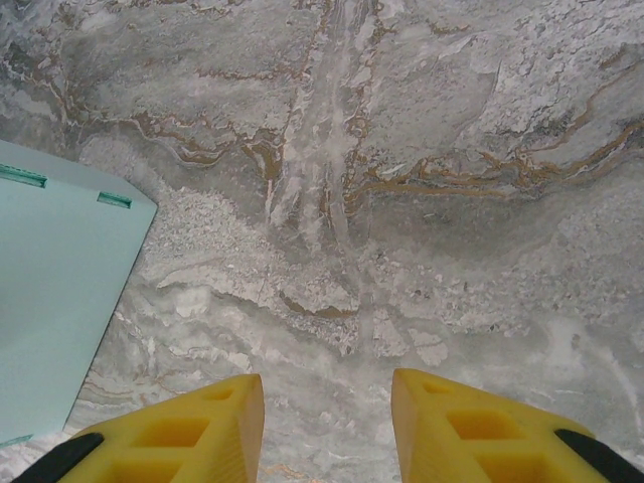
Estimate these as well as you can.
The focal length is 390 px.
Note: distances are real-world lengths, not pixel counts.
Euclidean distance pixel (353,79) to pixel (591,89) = 9.7 centimeters
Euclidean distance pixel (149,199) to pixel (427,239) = 16.2 centimeters
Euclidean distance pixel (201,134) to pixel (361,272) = 12.6 centimeters
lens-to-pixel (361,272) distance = 17.2 centimeters
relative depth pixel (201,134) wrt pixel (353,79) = 3.7 centimeters
